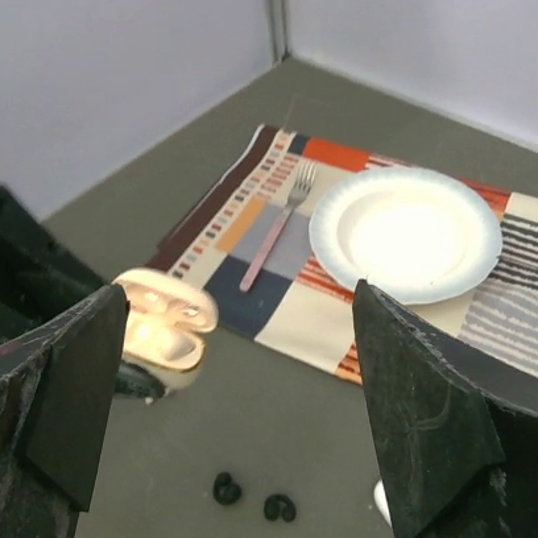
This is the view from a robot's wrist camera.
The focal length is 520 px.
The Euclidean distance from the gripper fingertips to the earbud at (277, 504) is 357 millimetres.
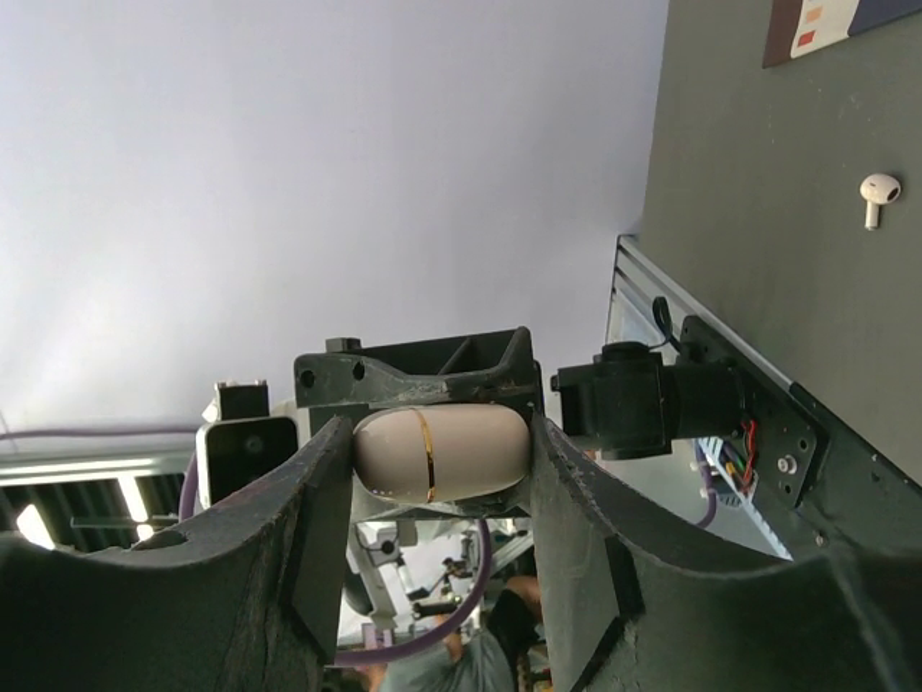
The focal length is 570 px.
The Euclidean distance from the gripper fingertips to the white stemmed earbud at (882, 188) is 306 millimetres.
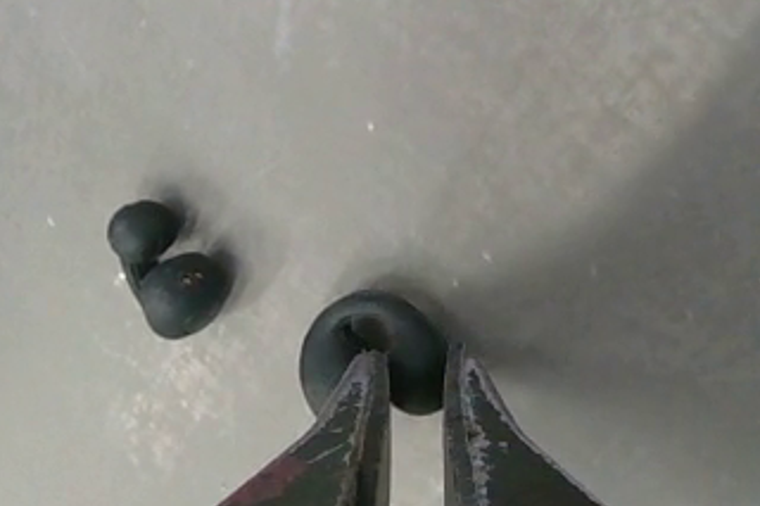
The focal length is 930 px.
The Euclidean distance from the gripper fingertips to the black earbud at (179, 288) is 49 millimetres.
